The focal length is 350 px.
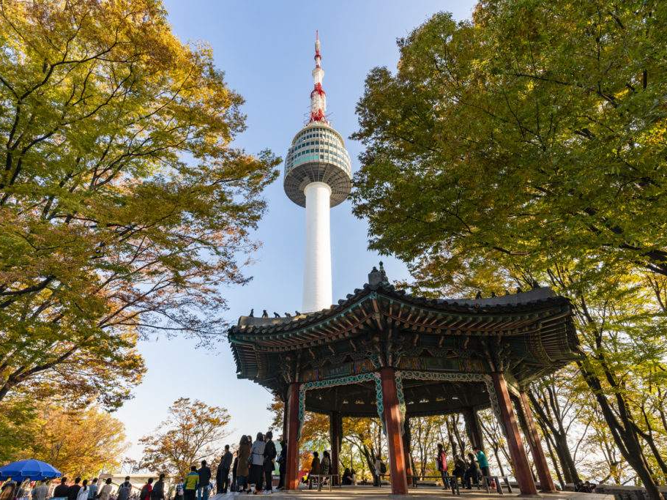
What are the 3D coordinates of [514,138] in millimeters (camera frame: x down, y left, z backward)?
(-2422, -3915, -7898)

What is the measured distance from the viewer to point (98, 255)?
342 inches

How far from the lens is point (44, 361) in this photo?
8.80 metres

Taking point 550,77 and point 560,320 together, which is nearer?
point 550,77

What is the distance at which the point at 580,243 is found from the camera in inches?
294

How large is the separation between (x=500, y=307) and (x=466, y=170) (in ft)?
13.2

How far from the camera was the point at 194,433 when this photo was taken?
29712 millimetres

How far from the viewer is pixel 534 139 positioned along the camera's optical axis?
823 centimetres

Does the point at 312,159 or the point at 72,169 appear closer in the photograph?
the point at 72,169

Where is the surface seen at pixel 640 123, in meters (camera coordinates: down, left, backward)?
(-2.05, -4.94, -5.95)

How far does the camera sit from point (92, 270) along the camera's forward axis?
30.8 ft

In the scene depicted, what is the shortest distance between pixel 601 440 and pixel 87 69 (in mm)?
31820

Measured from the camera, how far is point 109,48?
8.46 metres

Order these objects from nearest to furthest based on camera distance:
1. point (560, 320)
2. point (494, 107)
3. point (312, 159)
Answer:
point (494, 107)
point (560, 320)
point (312, 159)

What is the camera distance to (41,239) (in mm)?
7604

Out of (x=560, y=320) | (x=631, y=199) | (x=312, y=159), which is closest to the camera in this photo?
(x=631, y=199)

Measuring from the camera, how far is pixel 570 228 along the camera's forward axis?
283 inches

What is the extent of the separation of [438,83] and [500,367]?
28.8 feet

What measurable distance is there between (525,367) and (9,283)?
15630 mm

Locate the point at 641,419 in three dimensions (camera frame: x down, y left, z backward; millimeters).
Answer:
(8656, -15628, -18802)

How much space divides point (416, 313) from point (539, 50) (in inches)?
260

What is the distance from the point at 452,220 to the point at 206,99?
7.69 metres

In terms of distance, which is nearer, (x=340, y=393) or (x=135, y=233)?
(x=135, y=233)
